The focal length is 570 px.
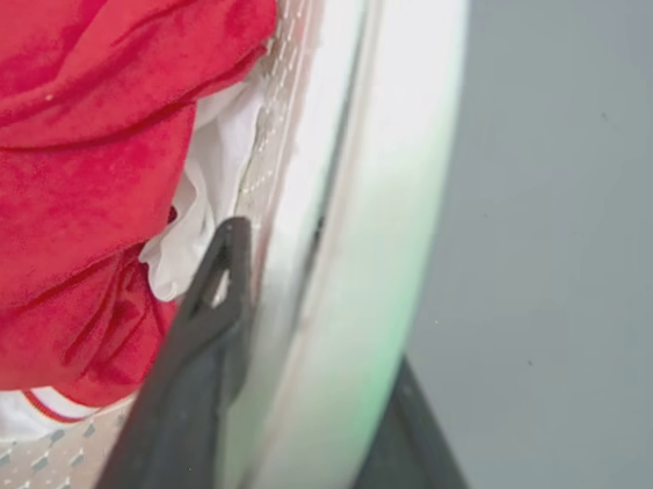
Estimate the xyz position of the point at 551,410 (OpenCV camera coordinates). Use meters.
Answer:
(0.171, 0.127, 0.468)

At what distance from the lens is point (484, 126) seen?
469 millimetres

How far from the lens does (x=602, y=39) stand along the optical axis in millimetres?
486

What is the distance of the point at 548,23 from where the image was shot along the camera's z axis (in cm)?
48.0

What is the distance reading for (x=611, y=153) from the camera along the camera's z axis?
0.484 meters

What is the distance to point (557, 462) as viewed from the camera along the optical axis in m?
0.467

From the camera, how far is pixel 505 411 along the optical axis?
462 millimetres

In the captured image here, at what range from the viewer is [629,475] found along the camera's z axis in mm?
474

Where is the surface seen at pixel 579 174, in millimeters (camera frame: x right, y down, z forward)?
(203, -58, 480)

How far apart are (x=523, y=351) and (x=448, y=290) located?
0.075 metres

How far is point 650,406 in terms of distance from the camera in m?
0.479

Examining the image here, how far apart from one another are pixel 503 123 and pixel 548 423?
0.237 metres

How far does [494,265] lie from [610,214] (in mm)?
106

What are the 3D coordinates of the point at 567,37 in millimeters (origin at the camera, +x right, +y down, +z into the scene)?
(200, -173, 482)

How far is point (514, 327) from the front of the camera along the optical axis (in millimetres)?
466
